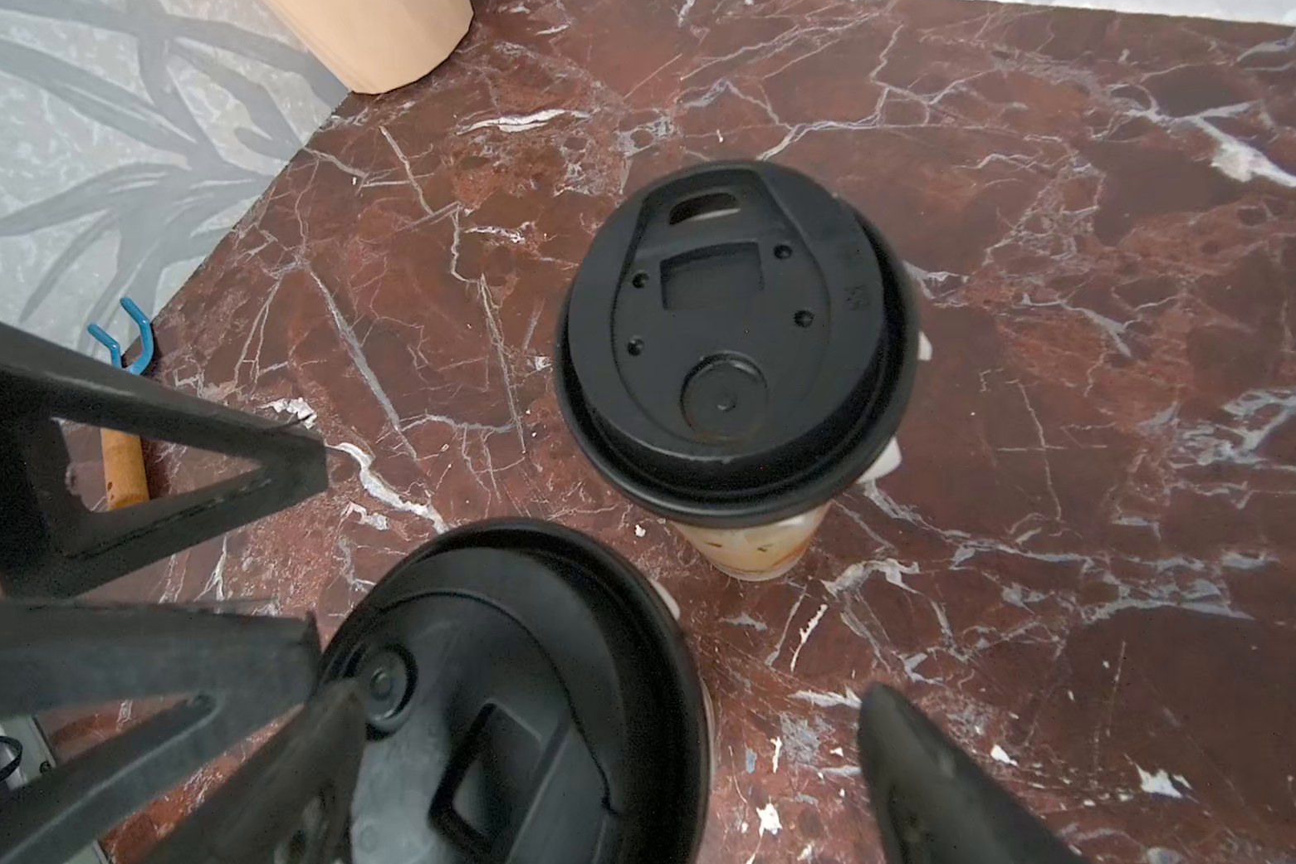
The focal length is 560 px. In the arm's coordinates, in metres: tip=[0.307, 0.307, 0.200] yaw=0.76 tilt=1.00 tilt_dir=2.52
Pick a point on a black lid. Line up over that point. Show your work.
Black lid: pixel (736, 330)
Spot straight below the gripper: (610, 708)
Gap right in the image ≈ 0.028 m
Gap up in the image ≈ 0.070 m
Image right, in the arm's axes = (cos(yaw), sin(yaw)) = (cos(0.76), sin(0.76)) = (0.725, 0.689)
Image up, in the arm's axes = (-sin(yaw), cos(yaw)) = (-0.689, 0.725)
Move = gap right × image right + gap up × image up = 0.028 × (0.725, 0.689) + 0.070 × (-0.689, 0.725) = (-0.028, 0.070) m
Goal = tip + move = (0.307, 0.307) + (-0.028, 0.070) = (0.279, 0.377) m
Distance to move = √((-0.028)² + 0.070²) = 0.075 m
Lined up before the move (within 0.02 m)? 0.075 ≥ 0.02, so no
